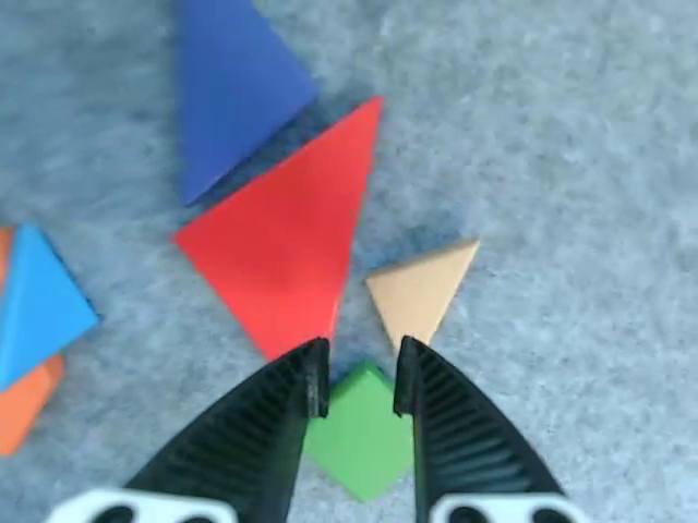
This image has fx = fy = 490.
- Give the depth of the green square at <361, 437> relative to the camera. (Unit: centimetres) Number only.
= 15.2
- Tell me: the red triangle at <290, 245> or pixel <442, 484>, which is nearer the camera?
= pixel <442, 484>
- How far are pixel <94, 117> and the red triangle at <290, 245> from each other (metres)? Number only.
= 0.062
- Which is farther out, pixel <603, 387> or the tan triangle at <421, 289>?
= pixel <603, 387>
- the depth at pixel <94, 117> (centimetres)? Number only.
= 13.2
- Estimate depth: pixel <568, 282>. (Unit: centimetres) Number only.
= 14.8
